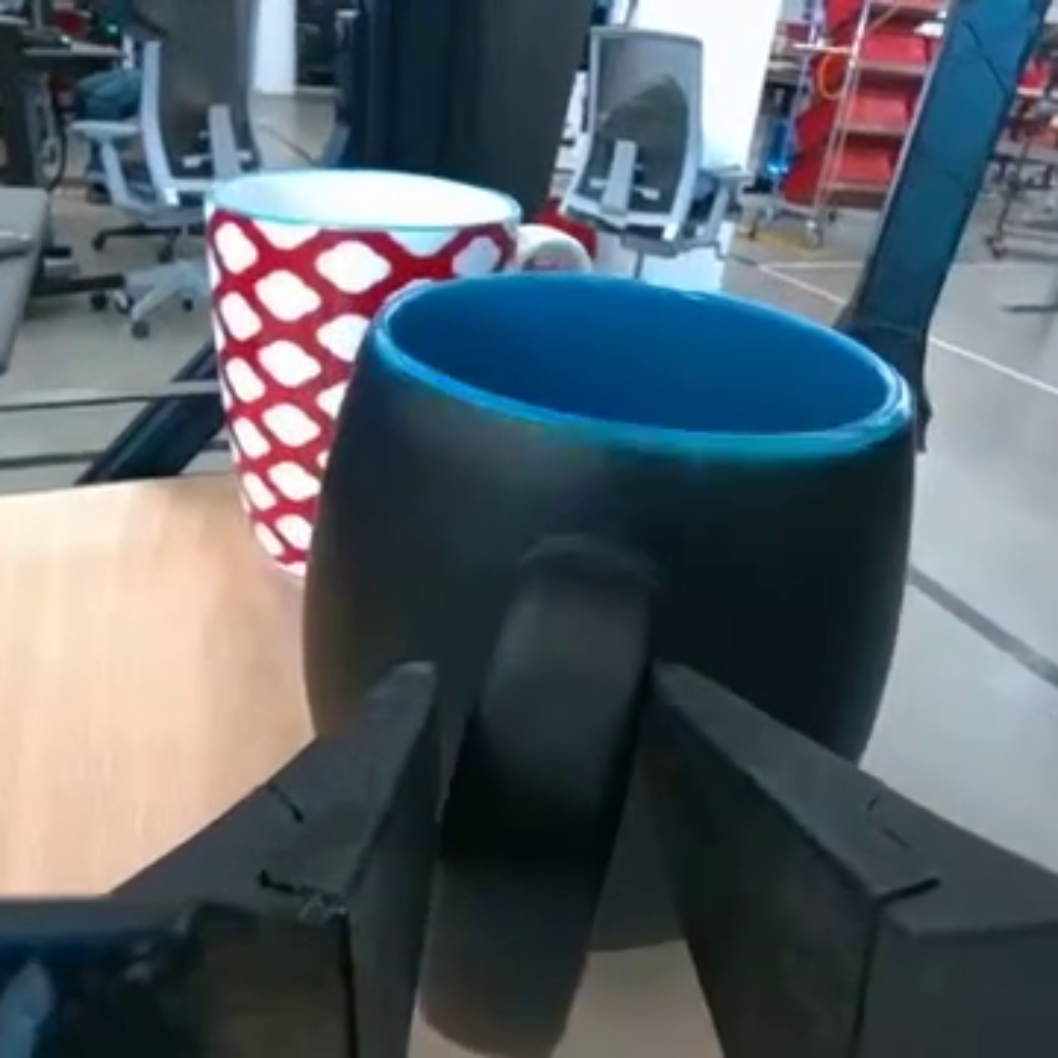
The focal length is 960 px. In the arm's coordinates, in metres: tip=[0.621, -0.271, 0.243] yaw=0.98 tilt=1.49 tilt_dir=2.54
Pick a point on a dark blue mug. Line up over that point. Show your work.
Dark blue mug: at (612, 574)
Spot straight below the gripper: (546, 704)
Error right in the picture ≈ 0.007 m
Error up in the picture ≈ 0.009 m
Picture right, in the arm's axes = (cos(yaw), sin(yaw)) = (cos(0.98), sin(0.98)) = (0.557, 0.830)
Picture up, in the arm's axes = (-sin(yaw), cos(yaw)) = (-0.830, 0.557)
Move = error right × picture right + error up × picture up = 0.007 × (0.557, 0.830) + 0.009 × (-0.830, 0.557) = (-0.004, 0.011) m
Goal = tip + move = (0.621, -0.271) + (-0.004, 0.011) = (0.617, -0.260) m
Distance to move = √((-0.004)² + 0.011²) = 0.012 m
Lined up already (within 0.02 m)? 0.012 < 0.02, so yes
